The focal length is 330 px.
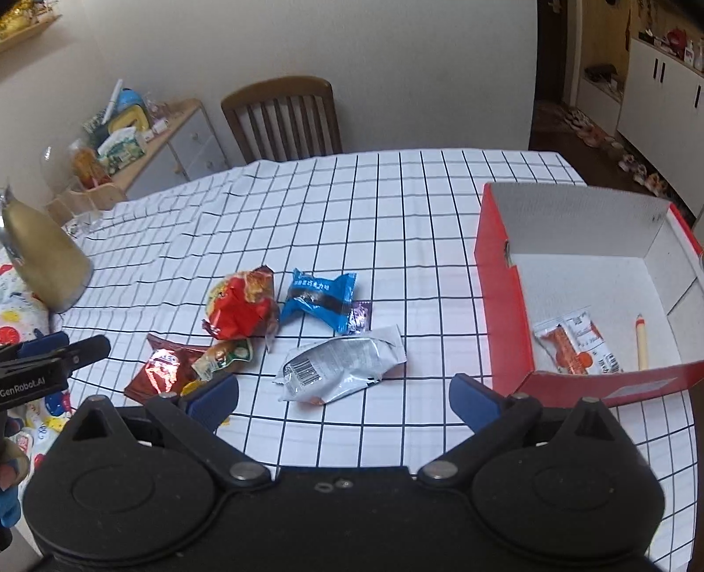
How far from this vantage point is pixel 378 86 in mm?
960

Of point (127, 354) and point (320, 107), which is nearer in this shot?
point (127, 354)

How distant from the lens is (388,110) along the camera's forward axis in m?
1.034

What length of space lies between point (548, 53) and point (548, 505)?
3.090 m

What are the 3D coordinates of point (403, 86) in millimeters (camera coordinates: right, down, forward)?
(201, -742, 952)

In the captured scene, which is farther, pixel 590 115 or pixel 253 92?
pixel 590 115

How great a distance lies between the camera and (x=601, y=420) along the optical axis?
0.216 feet

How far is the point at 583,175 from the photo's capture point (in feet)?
4.923

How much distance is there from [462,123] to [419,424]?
1.158 metres

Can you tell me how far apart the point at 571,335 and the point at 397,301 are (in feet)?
0.618

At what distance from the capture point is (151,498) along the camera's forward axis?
42mm

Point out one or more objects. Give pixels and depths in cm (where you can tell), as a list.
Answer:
- dark red packet [165, 369]: 30.4 cm
- gold jug [44, 259]
- red box [497, 281]: 27.0 cm
- red-yellow bag [242, 303]: 31.8 cm
- silver pouch [343, 367]: 30.4 cm
- blue packet [321, 299]: 33.1 cm

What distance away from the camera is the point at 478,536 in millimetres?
38

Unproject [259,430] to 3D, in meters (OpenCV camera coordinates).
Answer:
(-0.084, 0.127, 0.293)

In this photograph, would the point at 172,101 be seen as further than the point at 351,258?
Yes

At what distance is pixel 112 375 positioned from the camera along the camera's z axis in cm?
36.0

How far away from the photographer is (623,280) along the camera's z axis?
303 mm

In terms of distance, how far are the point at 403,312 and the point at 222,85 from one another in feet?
3.651
